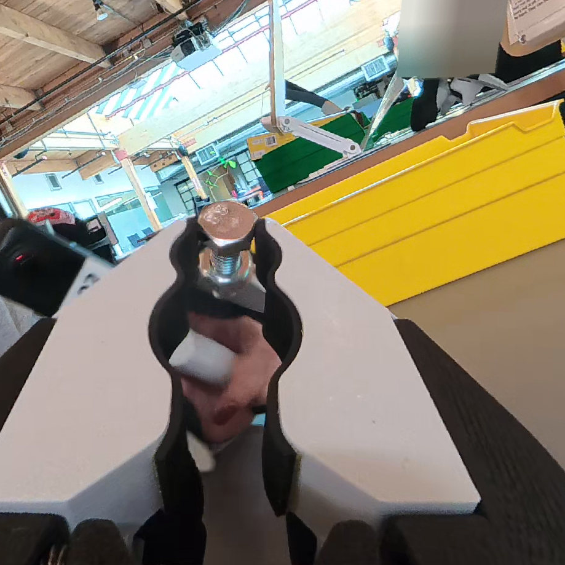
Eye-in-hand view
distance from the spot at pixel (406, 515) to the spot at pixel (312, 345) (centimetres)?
roughly 3.2 centimetres
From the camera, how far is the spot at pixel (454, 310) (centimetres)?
Somewhere near 36.8 centimetres.
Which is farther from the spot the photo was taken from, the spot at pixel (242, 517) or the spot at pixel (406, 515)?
It would be the spot at pixel (242, 517).
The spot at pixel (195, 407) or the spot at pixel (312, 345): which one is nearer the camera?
The spot at pixel (312, 345) is closer.
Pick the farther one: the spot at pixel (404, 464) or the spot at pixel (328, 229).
The spot at pixel (328, 229), it's more distant.
